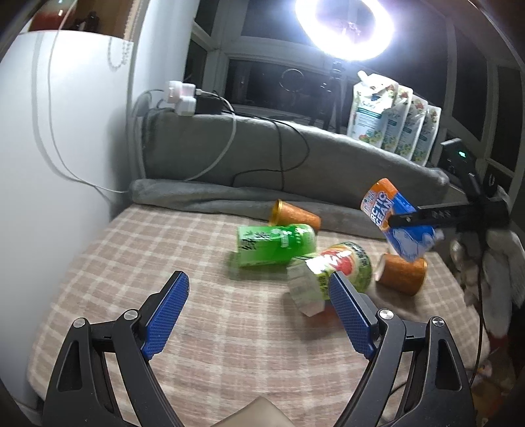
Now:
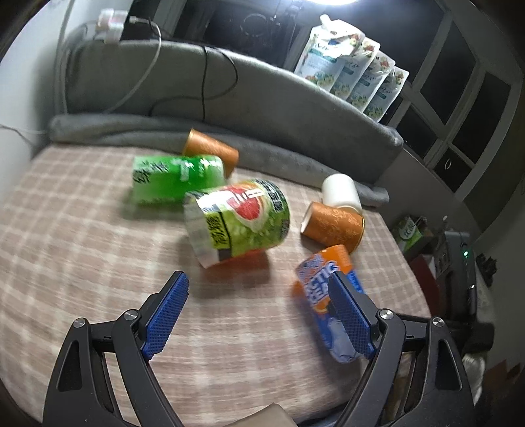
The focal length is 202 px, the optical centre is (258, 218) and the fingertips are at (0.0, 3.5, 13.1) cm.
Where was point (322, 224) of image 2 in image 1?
[393, 271]
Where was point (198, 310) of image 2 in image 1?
[305, 350]
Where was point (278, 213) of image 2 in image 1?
[364, 267]
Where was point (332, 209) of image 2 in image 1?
[399, 257]
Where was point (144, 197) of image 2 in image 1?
[250, 261]
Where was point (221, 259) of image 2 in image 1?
[325, 308]
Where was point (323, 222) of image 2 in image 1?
[394, 269]
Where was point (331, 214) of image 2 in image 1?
[399, 262]
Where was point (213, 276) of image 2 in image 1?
[315, 322]
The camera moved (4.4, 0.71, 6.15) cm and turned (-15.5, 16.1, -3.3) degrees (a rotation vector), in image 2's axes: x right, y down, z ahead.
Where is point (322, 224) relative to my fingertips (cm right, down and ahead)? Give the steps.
Same point in image 1: (393, 271)
Lens distortion: too large to triangulate
Depth ≈ 27.7 cm
Right of the camera ≈ 9.0 cm
Down from the camera ≈ 0.9 cm
Offset = (right, down, depth) − fingertips = (9.0, 0.9, 27.7) − (0.0, 3.5, 13.1) = (9.0, -2.6, 14.6) cm
Between the fingers? no
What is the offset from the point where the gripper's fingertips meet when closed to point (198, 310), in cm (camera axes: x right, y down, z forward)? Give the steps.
Same point in image 1: (305, 350)
Lens distortion: too large to triangulate
Depth ≈ 17.6 cm
Right of the camera ≈ -5.9 cm
Down from the camera ≈ 9.0 cm
Offset = (right, down, depth) − fingertips = (-5.9, 9.0, 17.6) − (0.0, 3.5, 13.1) = (-5.9, 5.5, 4.5) cm
Between the fingers? no
